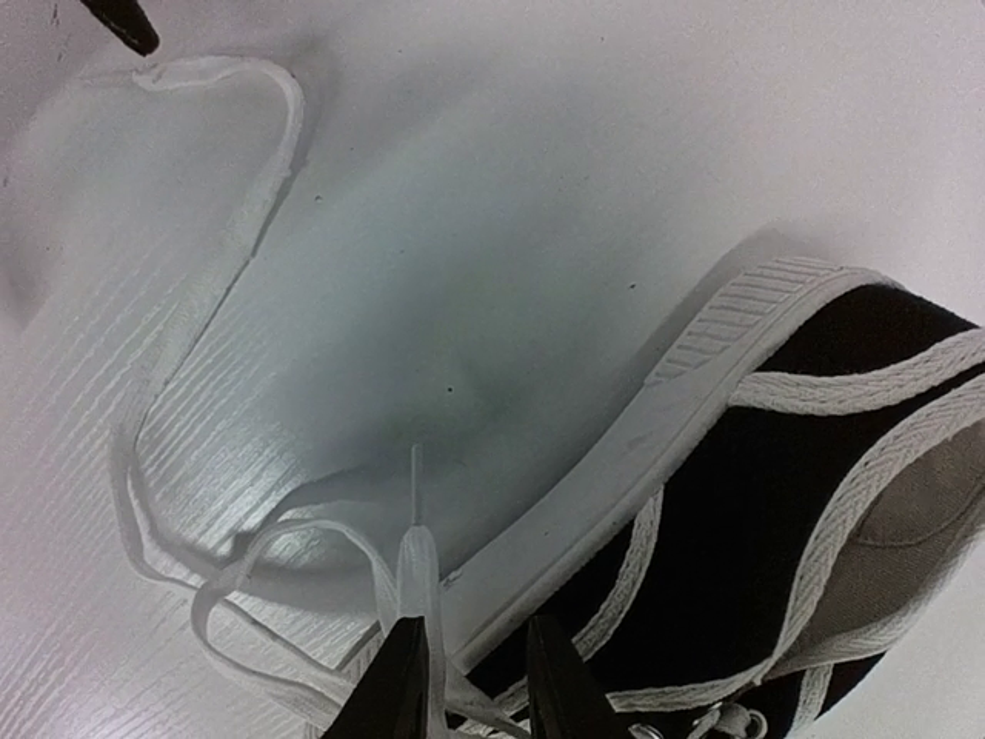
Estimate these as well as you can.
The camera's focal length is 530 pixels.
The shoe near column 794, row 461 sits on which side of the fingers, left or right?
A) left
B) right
B) right
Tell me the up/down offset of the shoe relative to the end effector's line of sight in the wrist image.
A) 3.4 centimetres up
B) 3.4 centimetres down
A) 3.4 centimetres up
